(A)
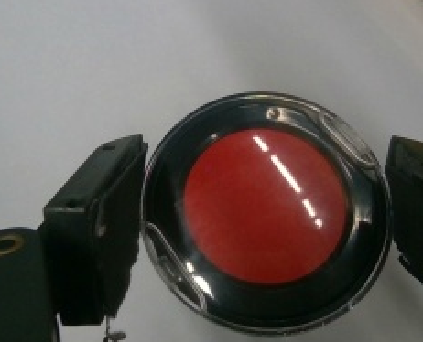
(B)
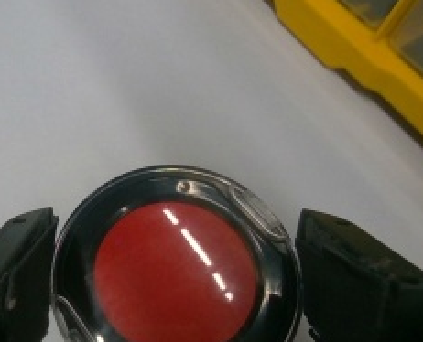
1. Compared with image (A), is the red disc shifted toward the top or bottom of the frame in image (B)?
bottom
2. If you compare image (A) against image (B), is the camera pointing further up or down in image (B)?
up
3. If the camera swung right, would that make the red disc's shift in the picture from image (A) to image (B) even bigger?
yes
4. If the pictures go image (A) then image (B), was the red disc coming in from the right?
yes
